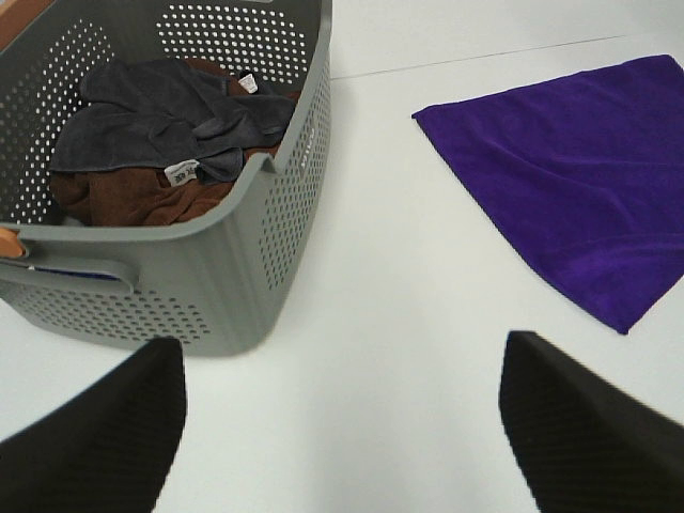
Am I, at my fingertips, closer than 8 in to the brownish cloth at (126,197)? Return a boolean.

false

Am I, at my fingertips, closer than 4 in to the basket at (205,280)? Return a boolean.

false

